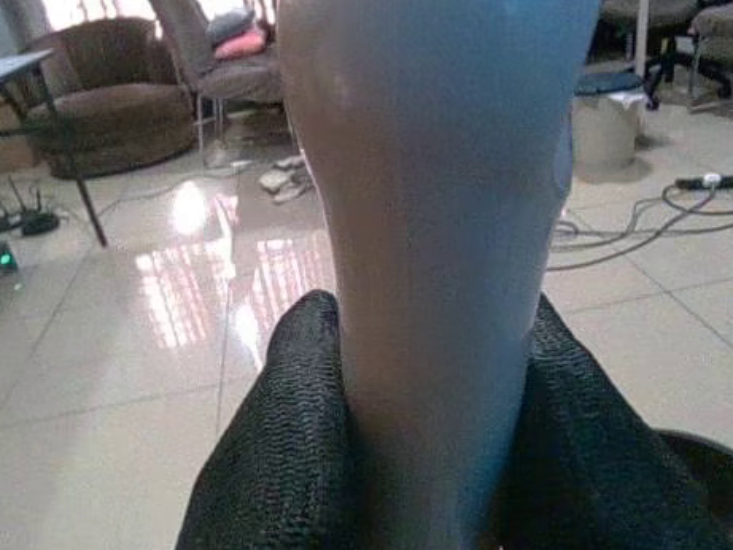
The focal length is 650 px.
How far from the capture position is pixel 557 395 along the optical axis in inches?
2.61

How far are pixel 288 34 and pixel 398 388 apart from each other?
0.122ft

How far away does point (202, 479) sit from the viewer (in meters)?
0.061

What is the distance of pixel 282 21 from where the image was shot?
6.6 centimetres

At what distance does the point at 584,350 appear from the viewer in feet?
0.240

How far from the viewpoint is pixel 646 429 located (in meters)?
0.064

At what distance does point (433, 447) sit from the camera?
0.213ft

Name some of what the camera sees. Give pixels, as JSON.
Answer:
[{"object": "broom handle", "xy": [436, 212]}]

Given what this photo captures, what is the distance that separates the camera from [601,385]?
0.068 m

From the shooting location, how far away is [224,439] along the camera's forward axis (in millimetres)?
64

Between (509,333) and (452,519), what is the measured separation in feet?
0.079

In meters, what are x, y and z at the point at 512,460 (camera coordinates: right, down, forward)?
(0.016, 0.020, 0.070)

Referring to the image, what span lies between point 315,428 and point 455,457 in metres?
0.015

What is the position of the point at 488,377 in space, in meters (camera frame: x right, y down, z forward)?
(0.012, 0.010, 0.061)
